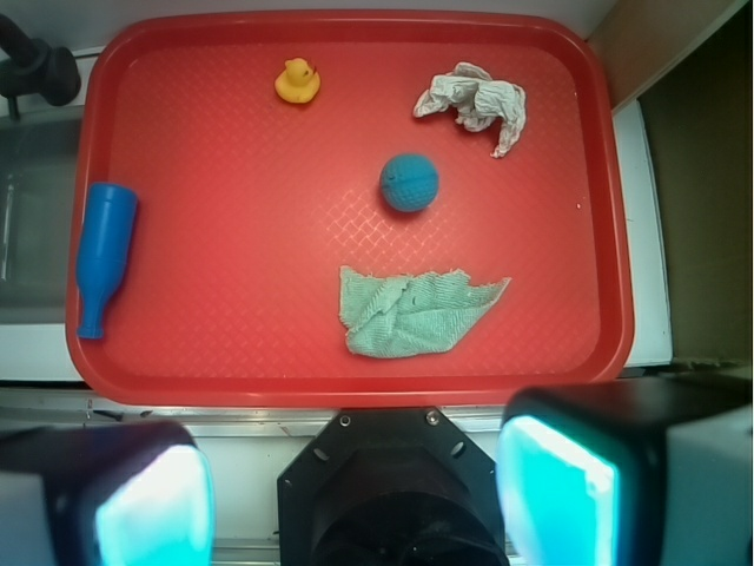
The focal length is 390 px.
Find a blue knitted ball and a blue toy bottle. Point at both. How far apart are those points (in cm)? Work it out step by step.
Blue knitted ball: at (409, 183), depth ≈ 27.1 cm
Blue toy bottle: at (104, 254), depth ≈ 26.8 cm
Gap in the image plane ≈ 22.2 cm
Depth gap = 27.1 − 26.8 = 0.3 cm
Distance = √(gap in the image plane² + depth gap²) = √(22.2² + 0.3²) = 22.2 cm
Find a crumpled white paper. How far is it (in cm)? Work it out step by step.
Location: (474, 101)
Edge pixels: (431, 82), (522, 129)
Apparent size = √((522 − 431)² + (129 − 82)²) = 102 px
Real size ≈ 7.8 cm
Depth = focal length × real size / apparent size = 390 × 7.8 / 102 = 29.8 cm
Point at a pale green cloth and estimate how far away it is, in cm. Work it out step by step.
Location: (412, 313)
Edge pixels: (339, 311), (482, 316)
Apparent size = √((482 − 339)² + (316 − 311)²) = 143 px
Real size ≈ 10.5 cm
Depth = focal length × real size / apparent size = 390 × 10.5 / 143 = 28.6 cm
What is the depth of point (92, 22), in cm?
30.0
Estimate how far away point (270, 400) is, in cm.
27.5
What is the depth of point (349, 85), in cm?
30.7
